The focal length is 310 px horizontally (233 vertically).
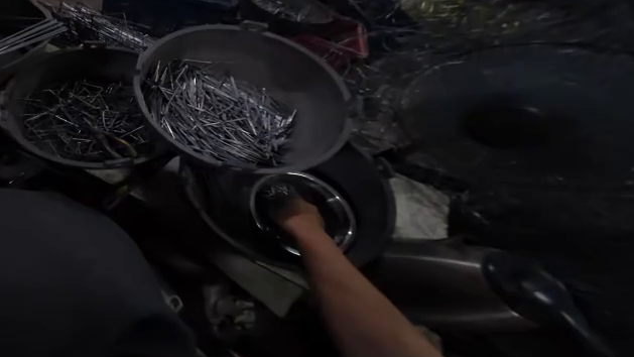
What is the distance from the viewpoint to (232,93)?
2.091 feet

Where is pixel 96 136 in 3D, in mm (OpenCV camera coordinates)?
(-378, -80, 515)

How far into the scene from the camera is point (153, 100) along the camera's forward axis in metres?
0.513

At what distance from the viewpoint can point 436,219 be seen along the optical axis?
0.973m

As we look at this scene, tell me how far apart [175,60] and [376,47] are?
1.280 m

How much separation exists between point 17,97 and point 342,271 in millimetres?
628

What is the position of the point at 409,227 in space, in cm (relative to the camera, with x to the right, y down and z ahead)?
(16.3, 12.5, 93.1)

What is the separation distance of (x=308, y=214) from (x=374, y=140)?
0.930 metres

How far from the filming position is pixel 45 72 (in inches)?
18.97

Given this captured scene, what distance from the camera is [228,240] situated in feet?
1.846

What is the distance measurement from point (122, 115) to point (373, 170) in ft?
1.714

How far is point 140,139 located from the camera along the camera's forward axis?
1.911 ft

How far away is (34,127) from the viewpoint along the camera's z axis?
46.3 centimetres

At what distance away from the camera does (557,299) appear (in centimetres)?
63.9

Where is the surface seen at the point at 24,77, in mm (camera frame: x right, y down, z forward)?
(-509, -232, 416)

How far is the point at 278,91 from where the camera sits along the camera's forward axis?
0.708m
